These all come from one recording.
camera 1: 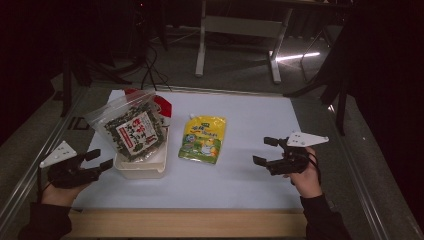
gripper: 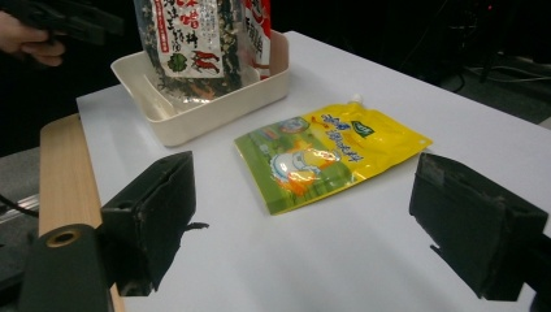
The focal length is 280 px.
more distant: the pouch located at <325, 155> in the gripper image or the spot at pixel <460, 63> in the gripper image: the spot at pixel <460, 63> in the gripper image
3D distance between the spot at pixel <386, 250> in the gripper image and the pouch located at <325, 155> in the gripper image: 4.6 inches
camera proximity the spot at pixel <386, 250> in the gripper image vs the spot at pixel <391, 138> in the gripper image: the spot at pixel <386, 250> in the gripper image
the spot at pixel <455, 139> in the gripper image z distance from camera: 13.8 inches
